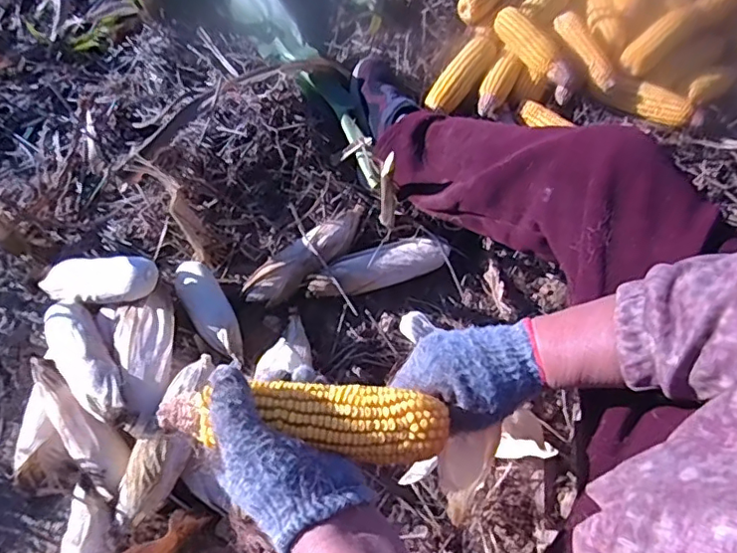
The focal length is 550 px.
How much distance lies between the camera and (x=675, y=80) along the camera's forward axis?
104.5cm

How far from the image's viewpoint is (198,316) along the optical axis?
81.7 centimetres

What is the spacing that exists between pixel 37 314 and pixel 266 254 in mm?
365

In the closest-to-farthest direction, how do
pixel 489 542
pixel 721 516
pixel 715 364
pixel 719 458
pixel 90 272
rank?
pixel 721 516 < pixel 719 458 < pixel 715 364 < pixel 489 542 < pixel 90 272

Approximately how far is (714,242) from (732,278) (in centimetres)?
18.0

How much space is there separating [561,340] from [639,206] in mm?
187

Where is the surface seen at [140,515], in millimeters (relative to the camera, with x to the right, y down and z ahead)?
(-290, 305, 706)

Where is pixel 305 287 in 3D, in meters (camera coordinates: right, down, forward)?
(-0.098, 0.018, 0.863)

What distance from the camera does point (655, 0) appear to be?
1.33 meters

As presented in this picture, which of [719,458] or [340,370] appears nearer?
[719,458]

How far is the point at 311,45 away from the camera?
1.02 metres

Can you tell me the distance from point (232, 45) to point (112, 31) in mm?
246

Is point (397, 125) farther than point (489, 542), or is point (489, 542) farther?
point (397, 125)

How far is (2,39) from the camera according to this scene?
3.761 ft

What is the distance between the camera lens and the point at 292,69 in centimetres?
95.4

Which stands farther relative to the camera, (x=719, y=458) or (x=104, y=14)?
(x=104, y=14)

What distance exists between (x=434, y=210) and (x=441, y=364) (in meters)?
0.39

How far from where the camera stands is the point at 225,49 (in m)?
1.05

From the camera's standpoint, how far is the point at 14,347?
0.85m

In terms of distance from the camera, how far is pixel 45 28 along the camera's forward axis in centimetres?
113.9

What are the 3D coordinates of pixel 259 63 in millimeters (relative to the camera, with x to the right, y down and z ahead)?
(-200, -390, 1013)

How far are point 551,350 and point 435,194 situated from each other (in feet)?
1.33

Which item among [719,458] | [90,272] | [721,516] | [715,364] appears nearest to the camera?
[721,516]
